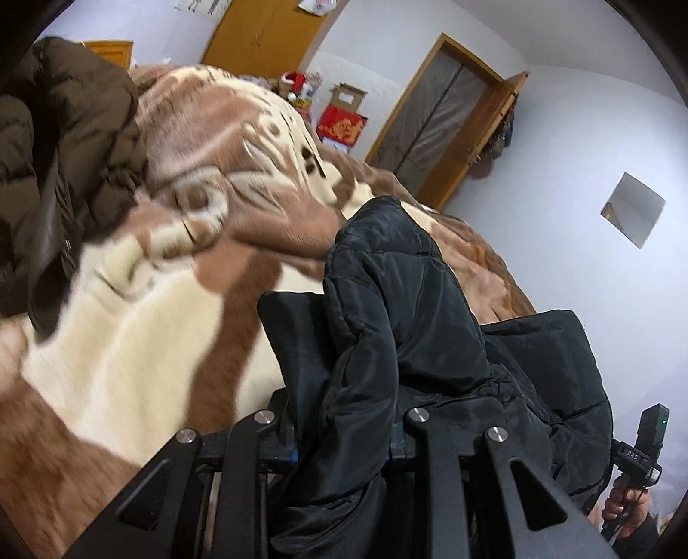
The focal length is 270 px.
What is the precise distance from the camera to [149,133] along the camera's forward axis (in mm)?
337

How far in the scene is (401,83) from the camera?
188.1 cm

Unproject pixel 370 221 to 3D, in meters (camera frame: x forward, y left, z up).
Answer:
(0.123, -0.015, 0.035)

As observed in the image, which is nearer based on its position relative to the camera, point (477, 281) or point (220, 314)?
point (220, 314)

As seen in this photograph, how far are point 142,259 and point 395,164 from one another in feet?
9.828

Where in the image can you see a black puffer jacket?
[409,310]

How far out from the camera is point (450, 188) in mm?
1955

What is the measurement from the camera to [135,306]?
0.863 feet

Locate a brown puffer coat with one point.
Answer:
(64, 163)

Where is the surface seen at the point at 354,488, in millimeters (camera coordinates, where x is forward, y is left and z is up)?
(61, -4, -56)

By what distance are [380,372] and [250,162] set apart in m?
0.452

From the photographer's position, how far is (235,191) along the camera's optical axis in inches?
16.36

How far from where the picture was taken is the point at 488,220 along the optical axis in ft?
6.393

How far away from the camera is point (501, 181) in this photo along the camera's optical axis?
1.856 m

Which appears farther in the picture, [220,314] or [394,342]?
[220,314]

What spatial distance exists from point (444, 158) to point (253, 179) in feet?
9.234

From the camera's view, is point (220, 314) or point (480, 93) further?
point (480, 93)

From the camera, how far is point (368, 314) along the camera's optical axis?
90mm

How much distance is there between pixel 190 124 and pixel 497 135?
2.238m
